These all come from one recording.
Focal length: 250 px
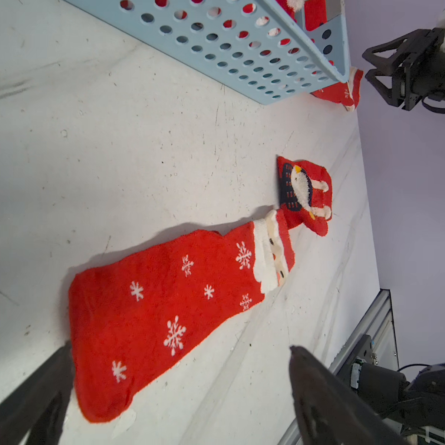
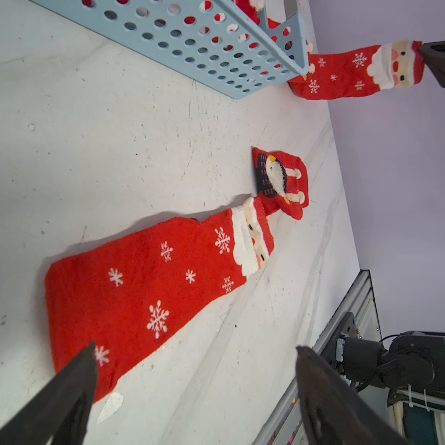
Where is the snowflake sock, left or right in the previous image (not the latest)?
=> left
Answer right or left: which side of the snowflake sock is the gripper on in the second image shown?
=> right
